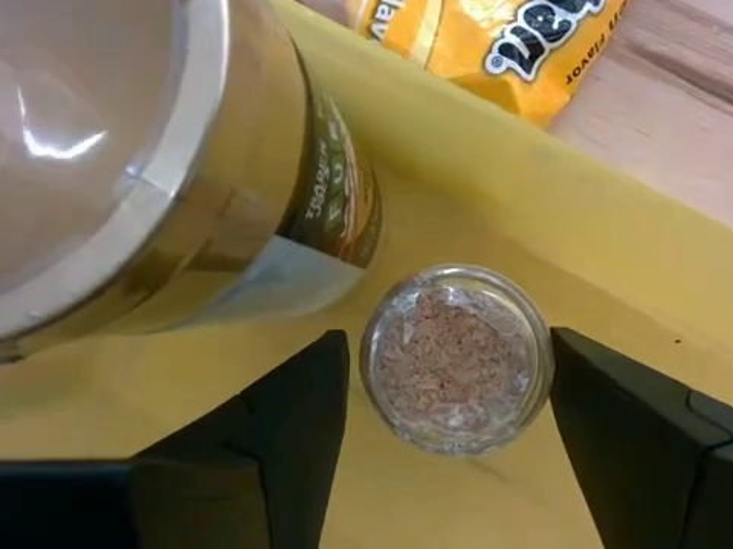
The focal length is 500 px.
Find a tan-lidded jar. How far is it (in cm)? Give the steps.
Pixel: (455, 353)
Edges: (389, 292), (524, 427)
Span in pixels = √((524 - 389)² + (427 - 292)²) = 191 px
Real span ≈ 3.7 cm
Distance = focal length × real span / span in pixels = 500 × 3.7 / 191 = 9.7 cm
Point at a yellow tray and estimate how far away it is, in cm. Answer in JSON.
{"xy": [639, 275], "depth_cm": 14.9}
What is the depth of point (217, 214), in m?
0.053
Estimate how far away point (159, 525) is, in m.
0.038
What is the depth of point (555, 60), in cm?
12.5
